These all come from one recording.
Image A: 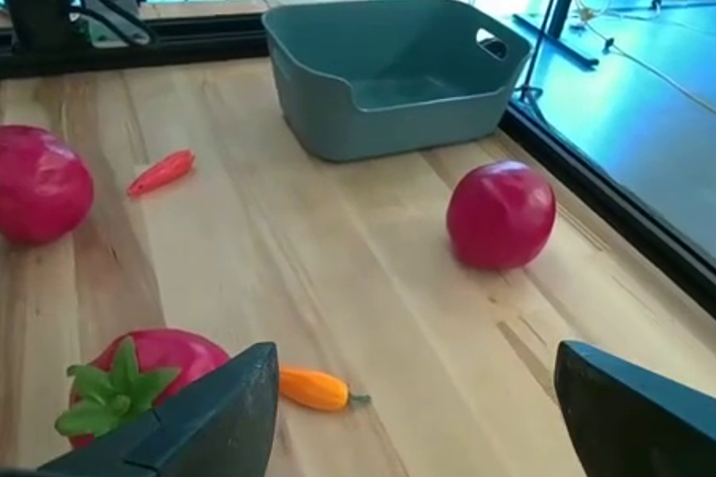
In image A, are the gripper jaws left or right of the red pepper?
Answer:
Right
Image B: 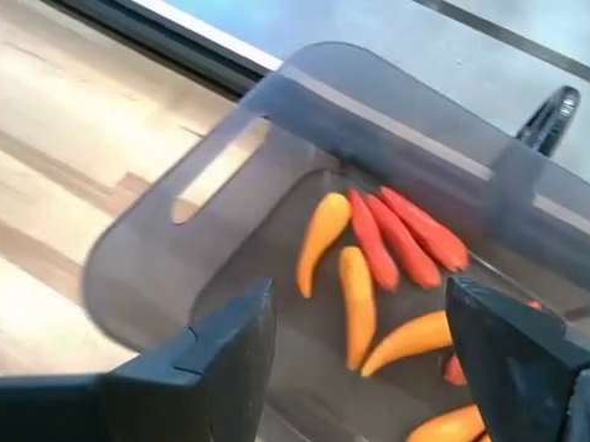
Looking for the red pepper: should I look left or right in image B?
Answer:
Right
